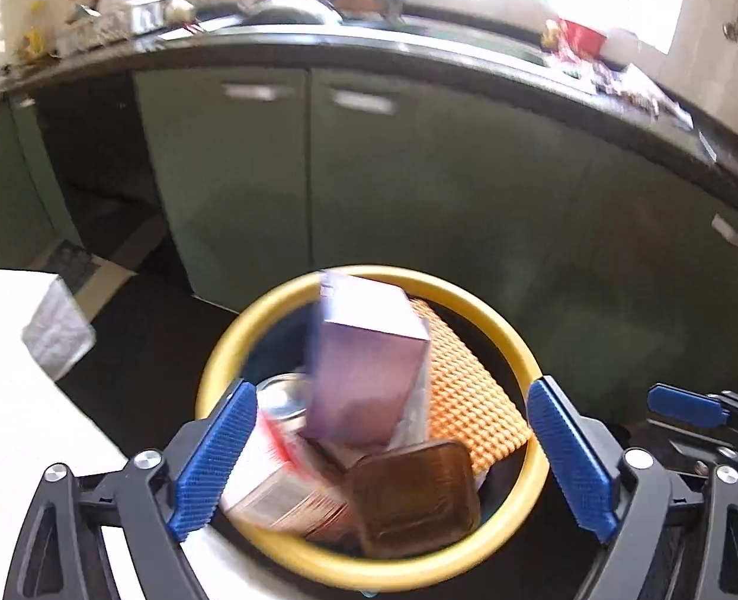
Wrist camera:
Question: Tell me the distance from the viewpoint to the red-and-white carton at 272,488. A rough figure will do.
Answer: 16 cm

Question: Compute the depth of the yellow-rimmed bin at 515,347 in camera coordinates. A rough figure will do.
Answer: 26 cm

Question: How far is the brown plastic tray at 412,498 from me, looking through this camera? A rough figure will do.
Answer: 19 cm

Question: Which one is farther, camera-wise: pixel 597,162 or the purple box at 366,365?
Answer: pixel 597,162

Question: From where the camera stands, is pixel 384,413 or the dark counter at 449,57 closer?
Answer: pixel 384,413

Question: So how far away from us is pixel 356,326 in this picture? A rough figure will do.
Answer: 18 cm

